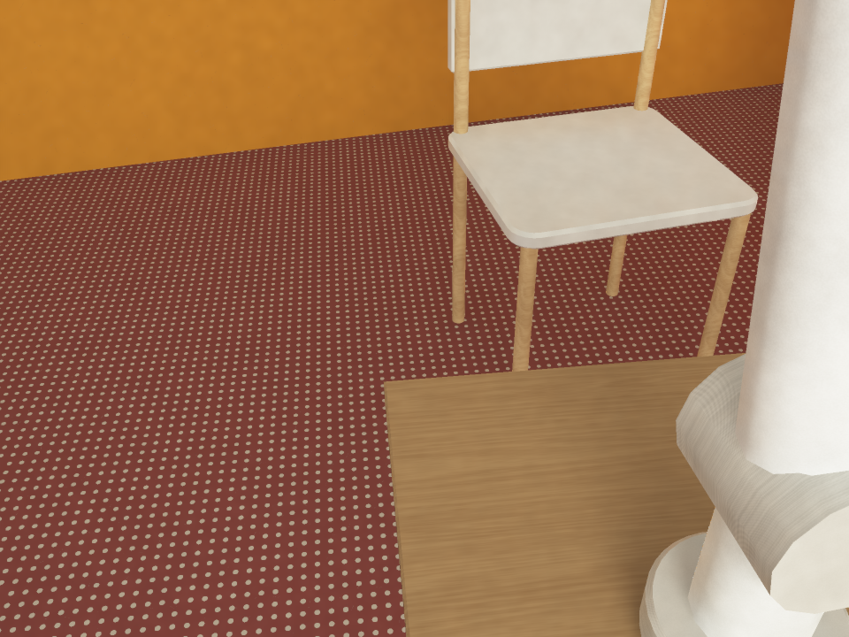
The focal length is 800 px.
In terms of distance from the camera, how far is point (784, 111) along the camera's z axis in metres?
0.303

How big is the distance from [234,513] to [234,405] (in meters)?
0.277

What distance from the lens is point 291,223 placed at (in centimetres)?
218.2

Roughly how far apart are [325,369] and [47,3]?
1.329 metres

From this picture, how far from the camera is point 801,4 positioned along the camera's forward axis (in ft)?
0.910

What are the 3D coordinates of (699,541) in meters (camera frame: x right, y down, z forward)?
(0.189, 0.153, 0.551)

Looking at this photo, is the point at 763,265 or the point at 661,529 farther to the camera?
the point at 661,529

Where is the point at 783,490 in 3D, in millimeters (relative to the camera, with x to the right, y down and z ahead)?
(173, 83, 387)

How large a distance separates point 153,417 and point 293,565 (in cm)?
47.6

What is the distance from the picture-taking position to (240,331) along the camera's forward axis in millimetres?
1808

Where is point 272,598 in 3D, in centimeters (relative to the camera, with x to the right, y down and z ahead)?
(-23.9, 44.2, 126.6)

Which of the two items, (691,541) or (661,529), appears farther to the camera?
(661,529)

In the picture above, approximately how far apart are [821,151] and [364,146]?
234.1 cm

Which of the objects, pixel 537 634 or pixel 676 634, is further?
pixel 537 634

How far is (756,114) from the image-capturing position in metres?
2.703

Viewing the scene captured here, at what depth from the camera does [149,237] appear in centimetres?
213.5

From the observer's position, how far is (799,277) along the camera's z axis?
0.324m

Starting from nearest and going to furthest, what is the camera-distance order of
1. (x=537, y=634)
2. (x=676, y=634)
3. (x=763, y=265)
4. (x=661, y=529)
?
1. (x=763, y=265)
2. (x=676, y=634)
3. (x=537, y=634)
4. (x=661, y=529)

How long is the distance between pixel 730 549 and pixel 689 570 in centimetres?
9.2

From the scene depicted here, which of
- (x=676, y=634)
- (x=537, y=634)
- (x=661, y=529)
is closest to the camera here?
(x=676, y=634)

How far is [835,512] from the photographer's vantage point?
0.364 meters

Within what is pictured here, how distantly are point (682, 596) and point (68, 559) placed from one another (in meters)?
1.132

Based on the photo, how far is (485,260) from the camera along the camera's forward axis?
202.2 cm
